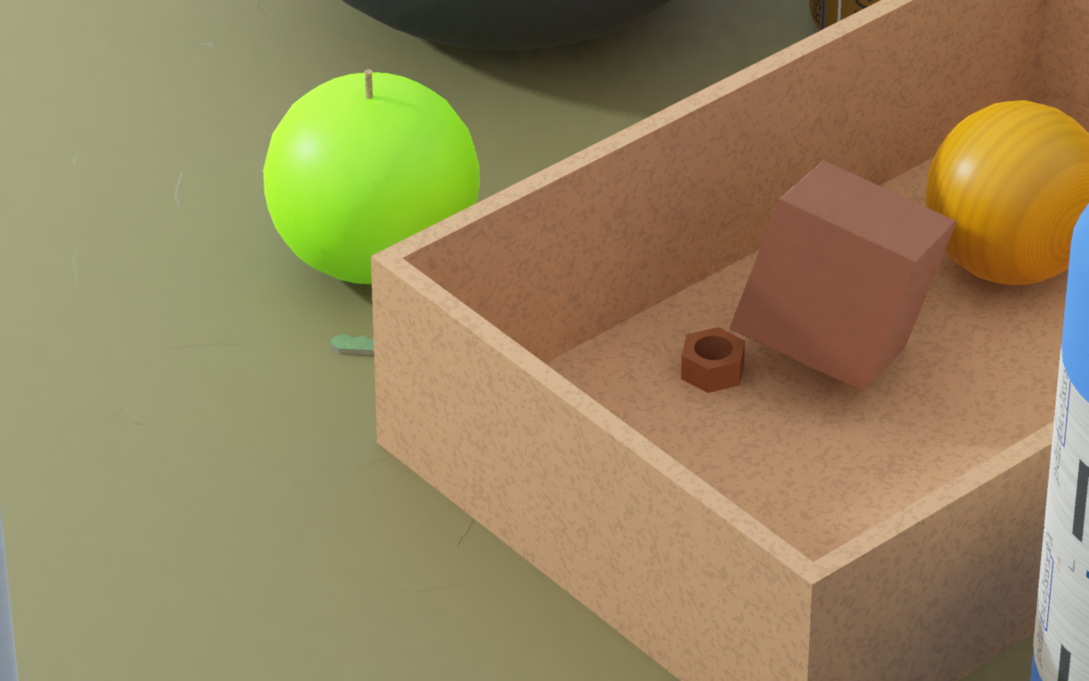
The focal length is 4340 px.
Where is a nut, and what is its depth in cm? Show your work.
Position in the image: (713, 359)
Edge pixels: (681, 358), (743, 361)
Size in the image = √((743 - 681)² + (361 - 358)²) = 62 px
Physical size ≈ 2.0 cm
Distance from the camera = focal length · physical size / size in the image = 4340 · 2.0 / 62 = 140.0 cm
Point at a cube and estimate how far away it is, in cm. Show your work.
Position in the image: (842, 275)
Edge pixels: (801, 362), (881, 187)
Size in the image = √((881 - 801)² + (362 - 187)²) = 192 px
Physical size ≈ 6.5 cm
Distance from the camera = focal length · physical size / size in the image = 4340 · 6.5 / 192 = 146.9 cm
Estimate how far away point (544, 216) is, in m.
1.379
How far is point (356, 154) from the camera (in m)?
1.411
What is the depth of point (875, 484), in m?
1.368
